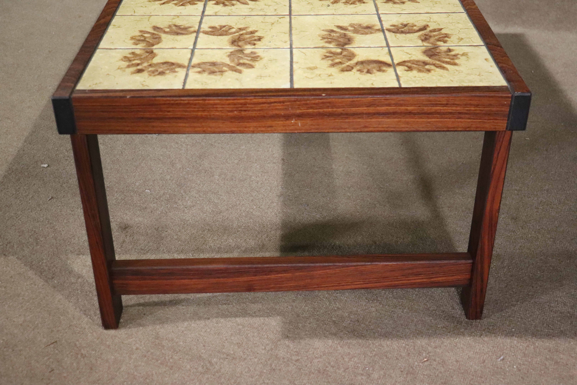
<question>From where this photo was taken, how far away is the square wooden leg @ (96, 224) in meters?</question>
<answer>1.52</answer>
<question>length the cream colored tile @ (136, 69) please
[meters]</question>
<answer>0.15</answer>
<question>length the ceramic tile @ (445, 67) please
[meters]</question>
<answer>0.16</answer>
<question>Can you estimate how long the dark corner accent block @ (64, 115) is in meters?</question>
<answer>0.05</answer>
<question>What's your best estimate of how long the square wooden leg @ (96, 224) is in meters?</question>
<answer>0.30</answer>
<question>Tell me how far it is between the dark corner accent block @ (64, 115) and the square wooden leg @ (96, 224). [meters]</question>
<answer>0.20</answer>
